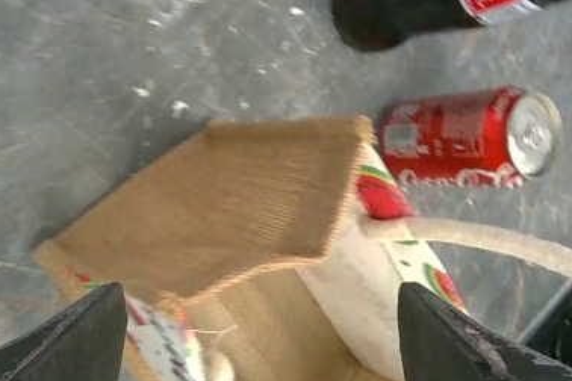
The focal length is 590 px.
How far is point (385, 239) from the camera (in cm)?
27.2
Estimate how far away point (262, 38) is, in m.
0.389
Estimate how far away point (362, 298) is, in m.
0.355
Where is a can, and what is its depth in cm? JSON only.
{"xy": [495, 136], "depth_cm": 35.6}
